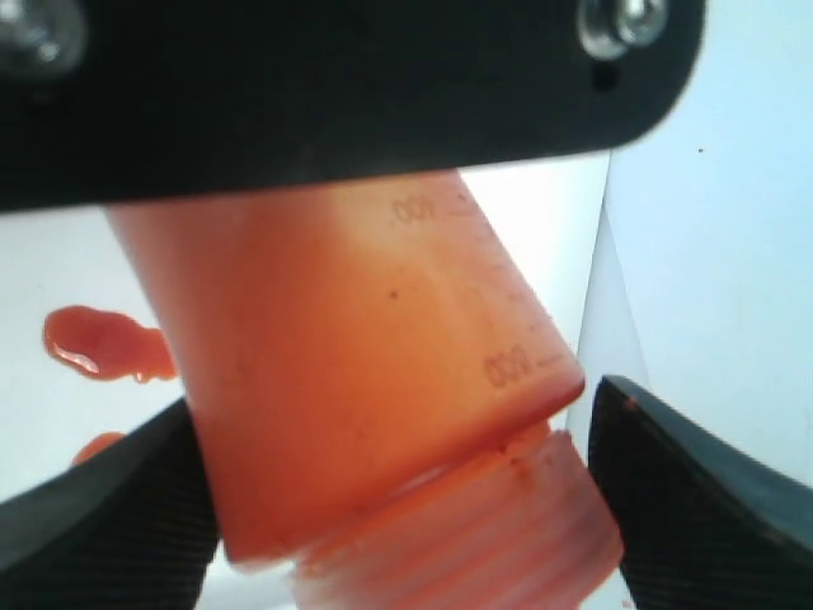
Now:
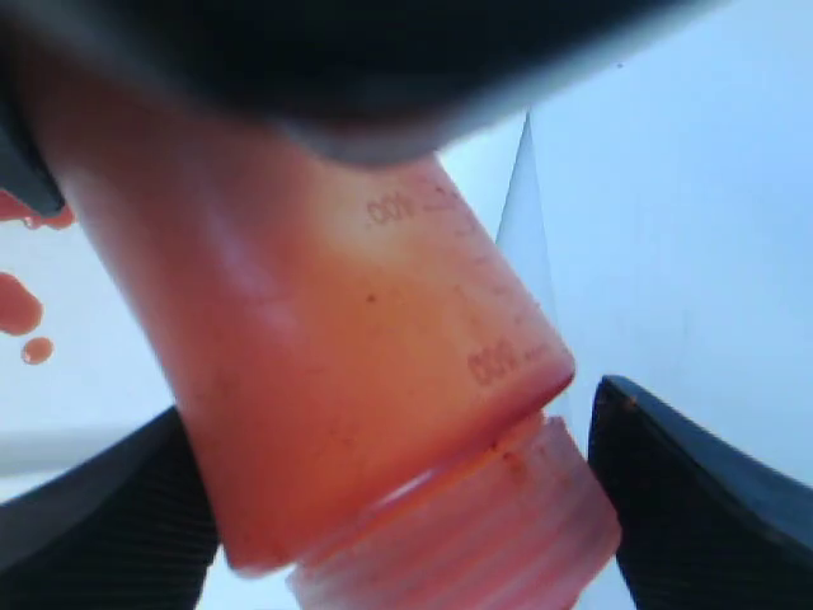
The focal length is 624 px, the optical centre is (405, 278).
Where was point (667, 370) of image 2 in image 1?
[788, 459]
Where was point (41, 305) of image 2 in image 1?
hidden
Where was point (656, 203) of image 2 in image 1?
[754, 276]
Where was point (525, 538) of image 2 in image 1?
moved
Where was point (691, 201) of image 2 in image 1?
[795, 272]
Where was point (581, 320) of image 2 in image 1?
[682, 404]
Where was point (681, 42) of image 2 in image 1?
[763, 107]
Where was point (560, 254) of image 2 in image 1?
[651, 332]
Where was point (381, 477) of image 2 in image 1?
moved
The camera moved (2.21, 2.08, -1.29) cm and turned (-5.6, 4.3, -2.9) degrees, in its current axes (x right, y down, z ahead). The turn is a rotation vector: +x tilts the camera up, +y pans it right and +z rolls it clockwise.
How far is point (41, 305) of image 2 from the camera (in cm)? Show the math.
Same point in image 1: hidden, so can't triangulate
Depth ≈ 22.0 cm
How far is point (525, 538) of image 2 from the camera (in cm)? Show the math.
Same point in image 1: it moved, so can't triangulate
Depth ≈ 8.7 cm
